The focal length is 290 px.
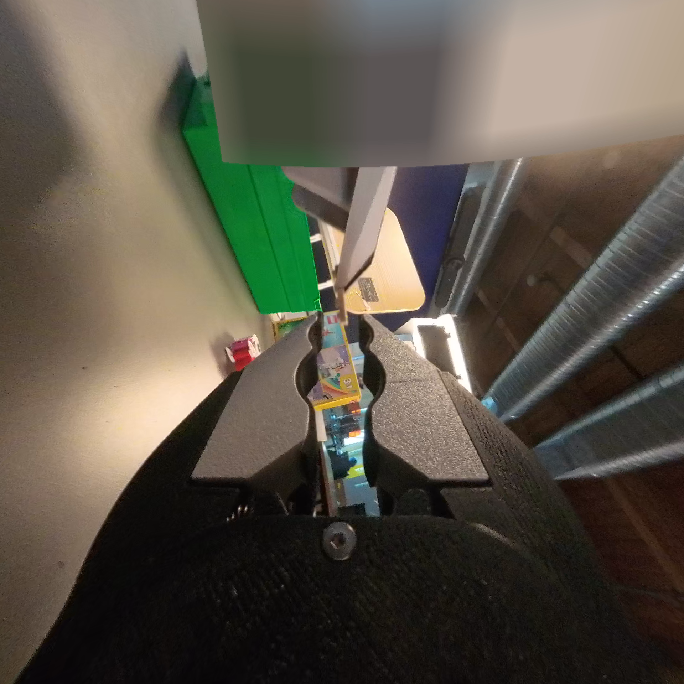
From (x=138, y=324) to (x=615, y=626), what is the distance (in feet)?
0.611

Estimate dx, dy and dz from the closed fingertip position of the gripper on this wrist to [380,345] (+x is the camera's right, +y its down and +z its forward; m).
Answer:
(0.015, 0.015, -0.045)

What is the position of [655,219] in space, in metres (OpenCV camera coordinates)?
(1.640, -0.642, 1.500)

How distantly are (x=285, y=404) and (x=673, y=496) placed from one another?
374.7cm

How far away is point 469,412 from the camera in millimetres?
80

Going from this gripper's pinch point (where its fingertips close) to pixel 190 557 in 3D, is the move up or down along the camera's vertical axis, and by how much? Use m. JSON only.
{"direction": "down", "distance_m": 0.050}

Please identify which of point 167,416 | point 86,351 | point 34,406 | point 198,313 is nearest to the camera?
point 34,406

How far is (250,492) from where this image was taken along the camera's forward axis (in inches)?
2.48

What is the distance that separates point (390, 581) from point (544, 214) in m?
3.511

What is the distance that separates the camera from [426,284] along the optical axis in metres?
2.240

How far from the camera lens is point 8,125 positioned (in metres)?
0.098

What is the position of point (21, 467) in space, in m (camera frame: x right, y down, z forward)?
(-0.090, 0.035, 0.080)

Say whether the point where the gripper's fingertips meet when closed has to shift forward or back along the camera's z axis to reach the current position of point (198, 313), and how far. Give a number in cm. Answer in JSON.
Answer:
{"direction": "forward", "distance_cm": 7.2}

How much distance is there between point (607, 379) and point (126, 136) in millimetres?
3702

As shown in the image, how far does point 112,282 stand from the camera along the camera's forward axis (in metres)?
0.133

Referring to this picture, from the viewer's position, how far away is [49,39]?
0.411ft

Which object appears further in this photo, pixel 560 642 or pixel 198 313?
pixel 198 313

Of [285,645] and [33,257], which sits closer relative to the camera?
[285,645]

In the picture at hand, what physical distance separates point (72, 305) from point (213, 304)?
16.0 centimetres

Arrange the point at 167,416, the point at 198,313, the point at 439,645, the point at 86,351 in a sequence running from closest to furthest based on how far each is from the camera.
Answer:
the point at 439,645, the point at 86,351, the point at 167,416, the point at 198,313

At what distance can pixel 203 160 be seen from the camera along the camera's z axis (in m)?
0.288

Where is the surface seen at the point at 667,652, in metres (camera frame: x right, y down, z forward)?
(3.030, 2.885, 2.669)

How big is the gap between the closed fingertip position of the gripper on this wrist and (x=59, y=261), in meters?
0.116

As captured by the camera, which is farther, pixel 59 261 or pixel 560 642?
pixel 59 261

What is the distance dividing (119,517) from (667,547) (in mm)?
3779

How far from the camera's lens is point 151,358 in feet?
0.499

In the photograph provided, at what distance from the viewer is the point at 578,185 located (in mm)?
2371
